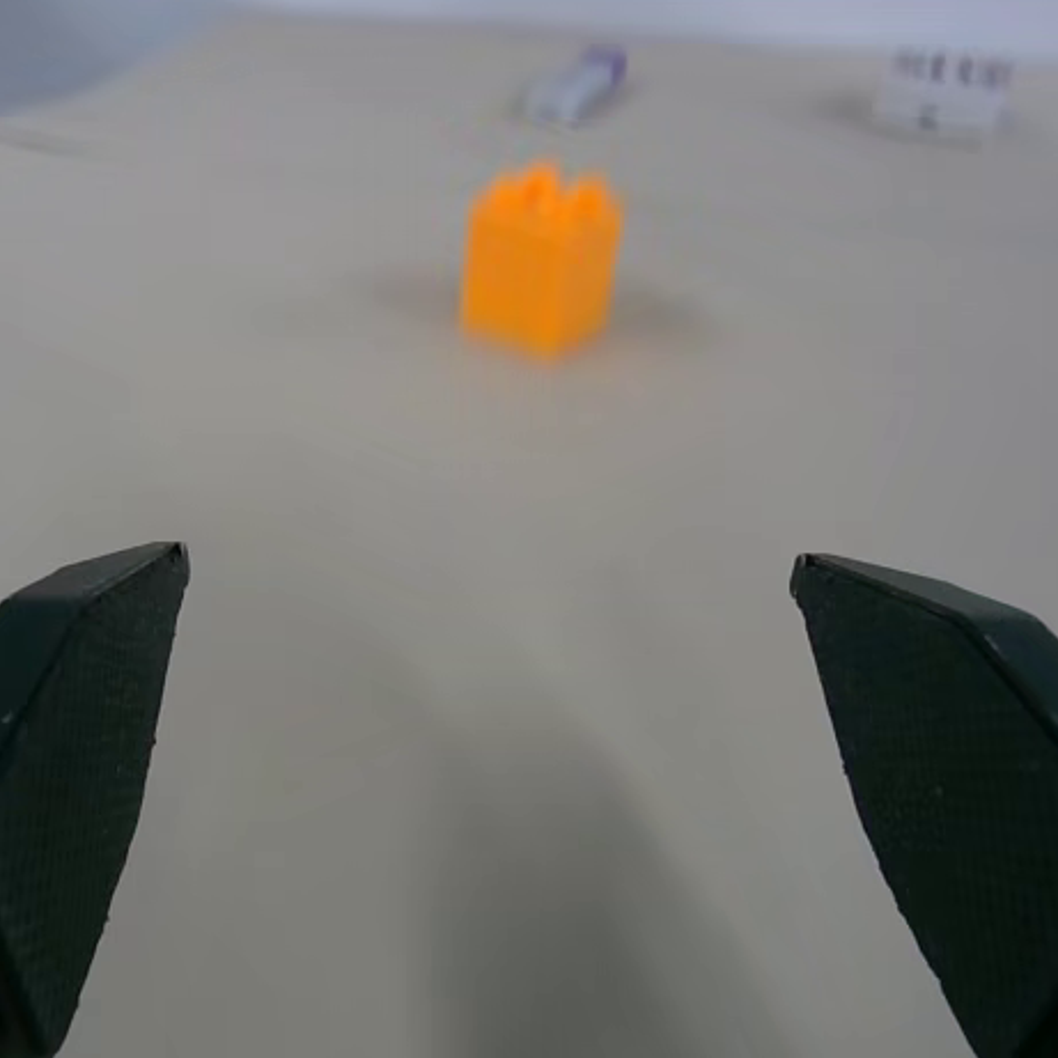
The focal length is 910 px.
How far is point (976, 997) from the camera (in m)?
0.070
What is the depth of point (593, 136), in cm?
42.1
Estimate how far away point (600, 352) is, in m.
0.246
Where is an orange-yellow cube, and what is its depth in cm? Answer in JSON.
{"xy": [545, 255], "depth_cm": 23.2}
